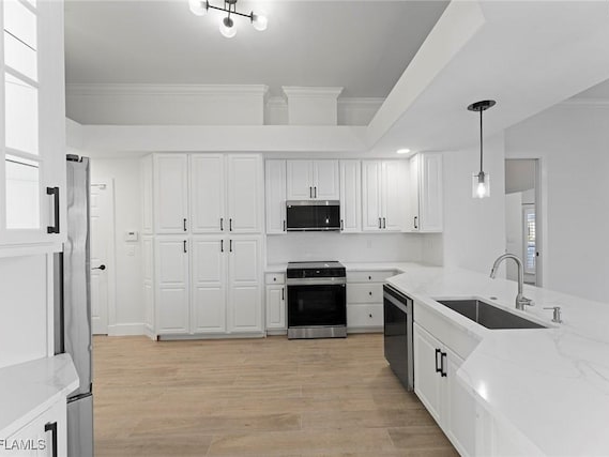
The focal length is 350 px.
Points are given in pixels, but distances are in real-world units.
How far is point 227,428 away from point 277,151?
9.99 ft

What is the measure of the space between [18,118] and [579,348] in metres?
2.16

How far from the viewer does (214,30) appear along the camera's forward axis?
321cm

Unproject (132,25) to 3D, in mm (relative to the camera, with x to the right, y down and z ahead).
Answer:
(-1527, -1805, 3140)

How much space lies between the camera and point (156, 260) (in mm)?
4371

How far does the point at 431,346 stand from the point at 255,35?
10.1 ft

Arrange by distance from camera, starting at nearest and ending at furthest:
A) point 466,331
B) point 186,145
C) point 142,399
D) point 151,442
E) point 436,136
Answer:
point 466,331, point 151,442, point 142,399, point 436,136, point 186,145

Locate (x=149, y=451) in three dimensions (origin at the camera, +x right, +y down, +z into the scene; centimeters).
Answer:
(-97, 139, 221)

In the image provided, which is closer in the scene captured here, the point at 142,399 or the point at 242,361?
the point at 142,399

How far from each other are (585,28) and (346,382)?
288cm

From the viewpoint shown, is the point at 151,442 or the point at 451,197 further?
the point at 451,197

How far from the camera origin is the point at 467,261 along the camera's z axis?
4.37 meters

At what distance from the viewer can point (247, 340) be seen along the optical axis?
14.2 ft

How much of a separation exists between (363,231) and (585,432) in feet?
13.2

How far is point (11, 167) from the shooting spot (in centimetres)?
114

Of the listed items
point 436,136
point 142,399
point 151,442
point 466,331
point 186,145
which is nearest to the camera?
point 466,331

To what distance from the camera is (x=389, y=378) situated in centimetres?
310

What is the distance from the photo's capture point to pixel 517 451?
99 centimetres

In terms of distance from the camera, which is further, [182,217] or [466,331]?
[182,217]

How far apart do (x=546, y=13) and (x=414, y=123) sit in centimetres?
161

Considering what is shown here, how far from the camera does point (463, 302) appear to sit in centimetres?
243

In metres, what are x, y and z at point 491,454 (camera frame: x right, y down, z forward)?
(0.66, 0.80, 1.21)

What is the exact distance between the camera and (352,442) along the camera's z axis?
222cm
